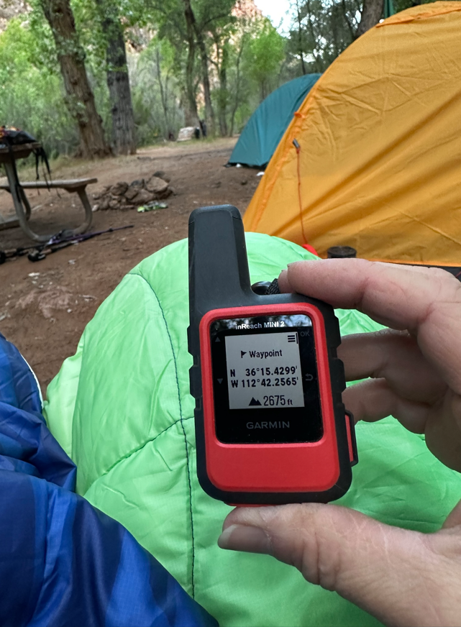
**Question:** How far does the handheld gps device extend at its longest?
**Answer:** 10.1 cm

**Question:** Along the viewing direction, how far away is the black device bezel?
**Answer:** 18.0 cm

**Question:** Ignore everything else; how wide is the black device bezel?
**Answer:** 3.4 cm

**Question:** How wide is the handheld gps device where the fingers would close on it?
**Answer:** 4.8 cm

